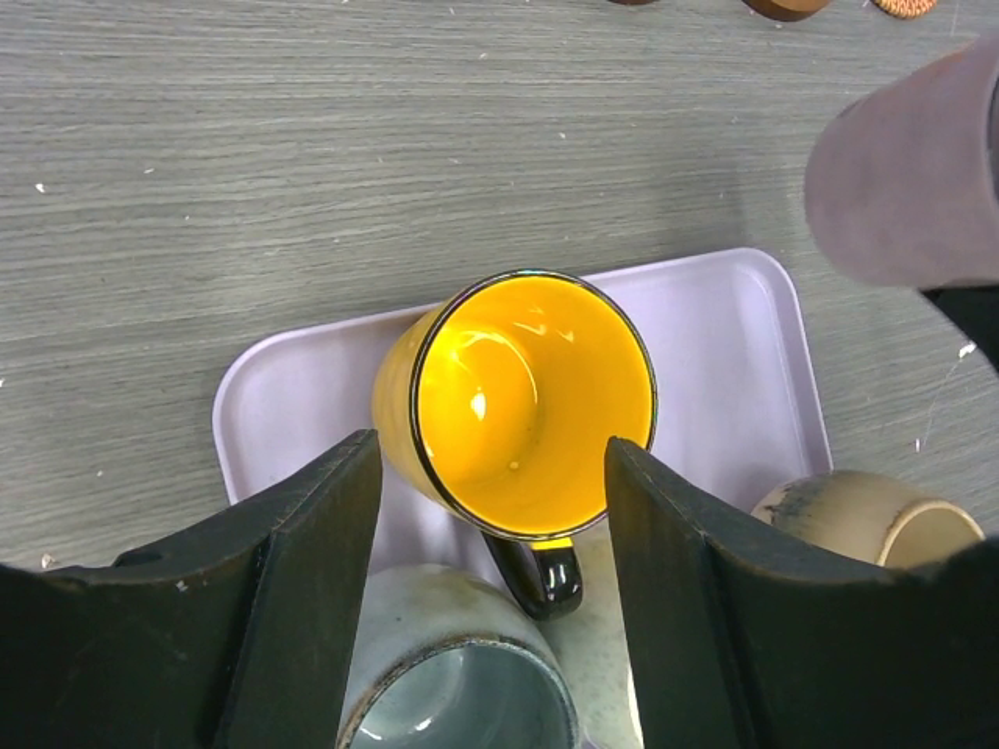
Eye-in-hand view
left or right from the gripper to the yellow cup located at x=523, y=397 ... Right
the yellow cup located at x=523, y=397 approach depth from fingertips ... 3.5 inches
